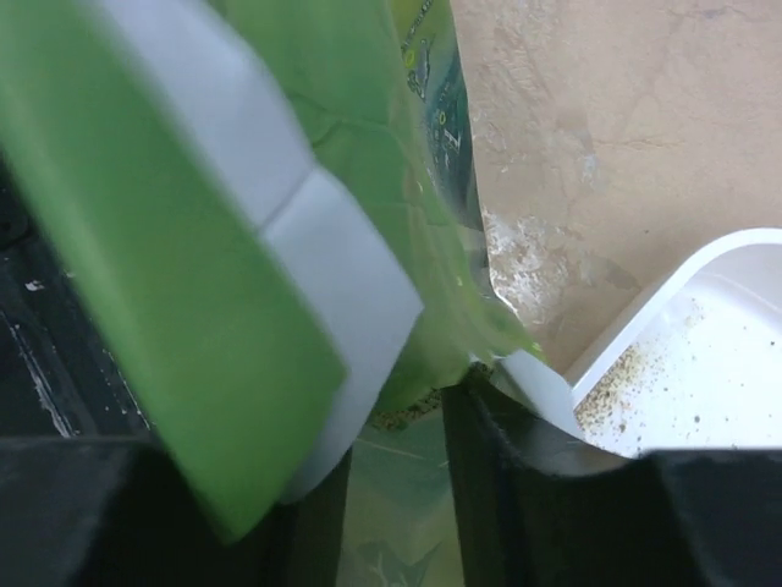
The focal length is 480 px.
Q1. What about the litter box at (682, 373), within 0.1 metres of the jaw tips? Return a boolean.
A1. False

